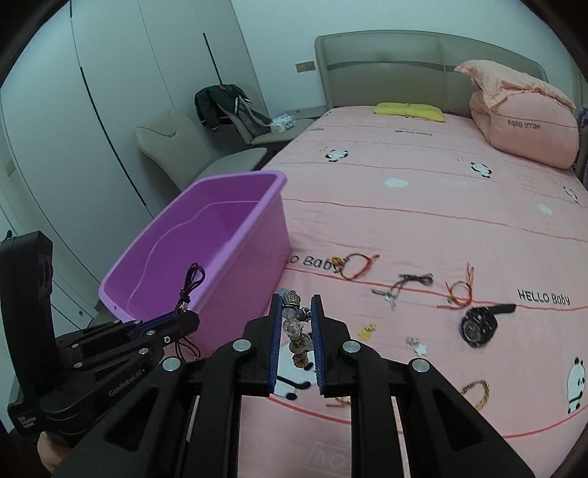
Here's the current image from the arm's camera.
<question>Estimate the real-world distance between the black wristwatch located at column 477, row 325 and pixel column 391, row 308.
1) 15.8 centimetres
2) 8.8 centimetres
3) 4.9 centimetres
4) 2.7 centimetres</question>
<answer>1) 15.8 centimetres</answer>
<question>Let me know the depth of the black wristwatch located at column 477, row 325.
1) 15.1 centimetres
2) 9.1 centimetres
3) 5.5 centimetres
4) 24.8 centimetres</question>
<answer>4) 24.8 centimetres</answer>
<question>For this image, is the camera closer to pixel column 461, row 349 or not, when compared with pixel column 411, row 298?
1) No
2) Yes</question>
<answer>2) Yes</answer>
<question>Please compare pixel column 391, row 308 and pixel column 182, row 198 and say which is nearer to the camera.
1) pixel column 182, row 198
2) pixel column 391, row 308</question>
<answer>2) pixel column 391, row 308</answer>
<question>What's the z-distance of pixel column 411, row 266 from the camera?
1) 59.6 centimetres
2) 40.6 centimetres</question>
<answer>2) 40.6 centimetres</answer>
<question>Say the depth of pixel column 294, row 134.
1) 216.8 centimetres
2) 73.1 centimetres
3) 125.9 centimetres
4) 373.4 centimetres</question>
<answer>3) 125.9 centimetres</answer>
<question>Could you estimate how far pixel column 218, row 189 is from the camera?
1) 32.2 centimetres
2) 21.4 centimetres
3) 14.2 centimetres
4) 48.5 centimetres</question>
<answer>4) 48.5 centimetres</answer>
